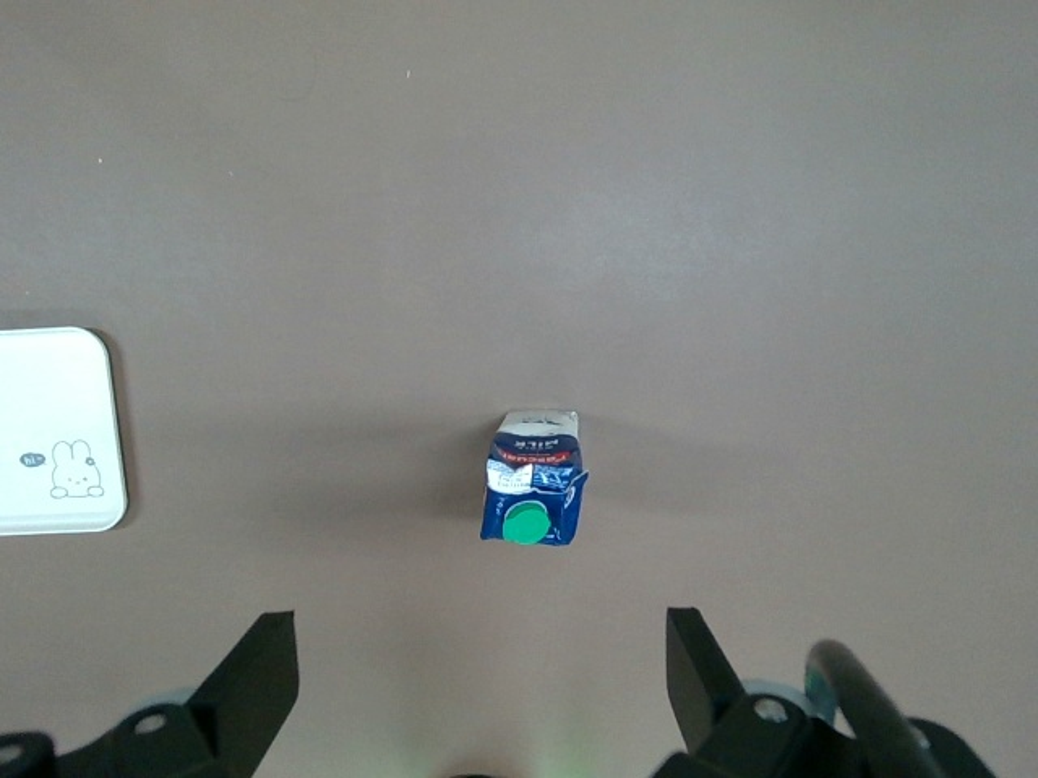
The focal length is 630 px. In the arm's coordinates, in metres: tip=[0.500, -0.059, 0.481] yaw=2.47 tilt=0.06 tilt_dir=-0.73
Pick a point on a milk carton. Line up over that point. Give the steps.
Milk carton: pixel (536, 469)
Going straight down, the gripper lands at: (537, 397)
Offset right in the picture ≈ 0.004 m
Offset up in the picture ≈ -0.027 m
Picture right, in the arm's axes = (cos(yaw), sin(yaw)) = (cos(2.47), sin(2.47)) = (-0.783, 0.622)
Picture up, in the arm's axes = (-sin(yaw), cos(yaw)) = (-0.622, -0.783)
Move = offset right * picture right + offset up * picture up = 0.004 * (-0.783, 0.622) + (-0.027) * (-0.622, -0.783) = (0.014, 0.024) m
New position = tip + move = (0.500, -0.059) + (0.014, 0.024) = (0.514, -0.035) m
Distance to move = sqrt(0.014^2 + 0.024^2) = 0.028 m
Lined up before the move (within 0.02 m)? 0.028 >= 0.02, so no
